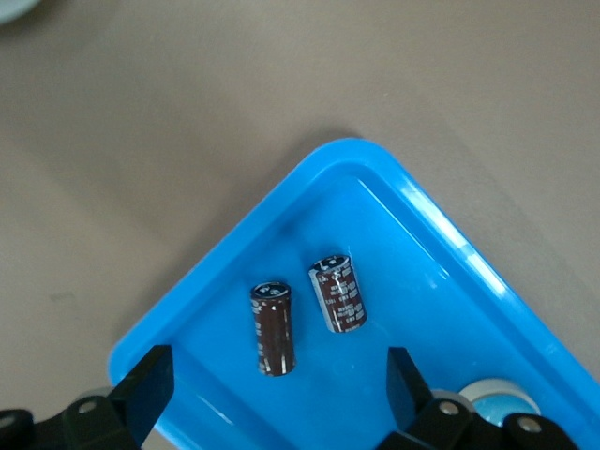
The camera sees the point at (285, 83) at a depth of 237 mm.
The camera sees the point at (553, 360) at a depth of 240 mm.
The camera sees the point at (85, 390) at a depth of 310 mm.
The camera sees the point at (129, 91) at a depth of 244 mm.
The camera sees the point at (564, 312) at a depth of 264 mm.
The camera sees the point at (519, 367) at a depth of 274 mm.
